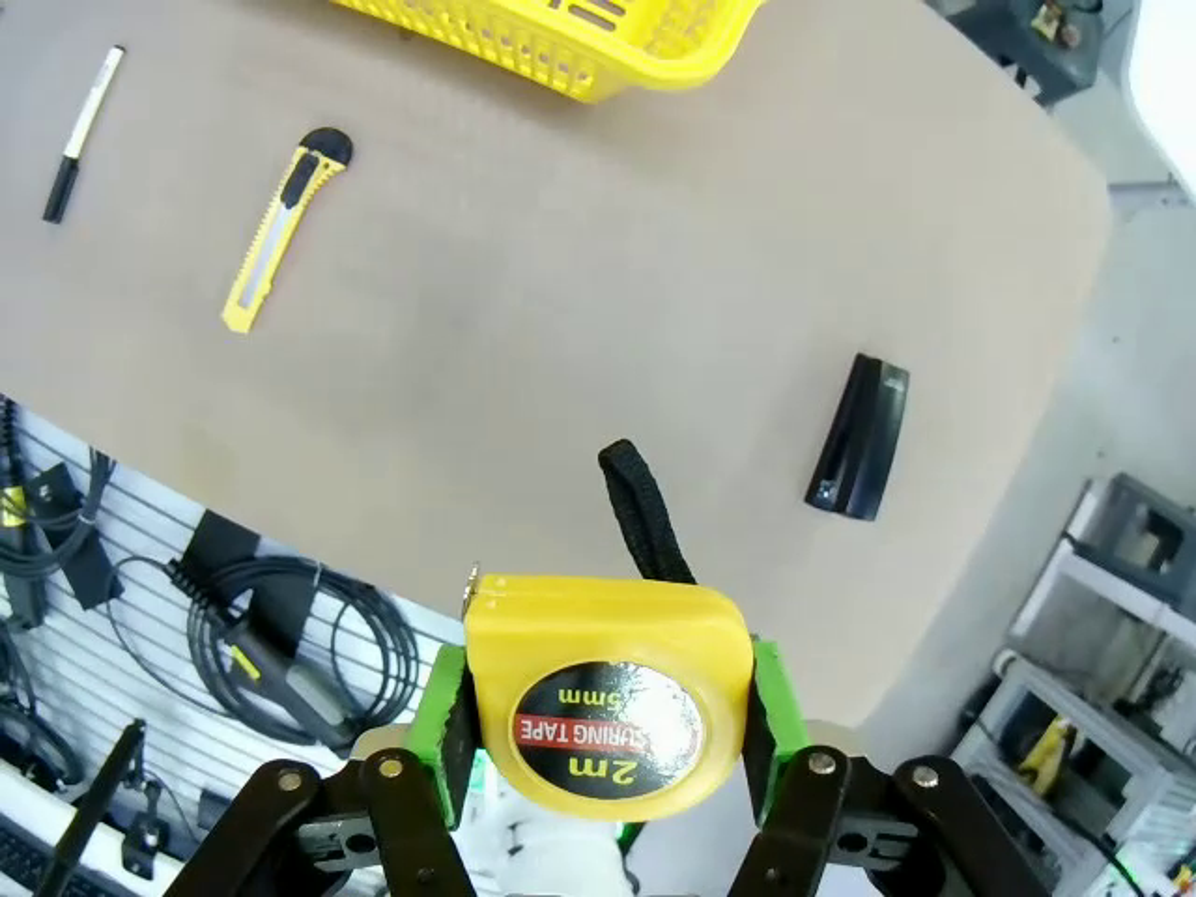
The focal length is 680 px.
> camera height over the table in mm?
Around 445 mm
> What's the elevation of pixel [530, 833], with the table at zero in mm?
Around 16 mm
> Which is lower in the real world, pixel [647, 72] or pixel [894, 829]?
Pixel [647, 72]
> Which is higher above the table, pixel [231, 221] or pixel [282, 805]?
Pixel [282, 805]
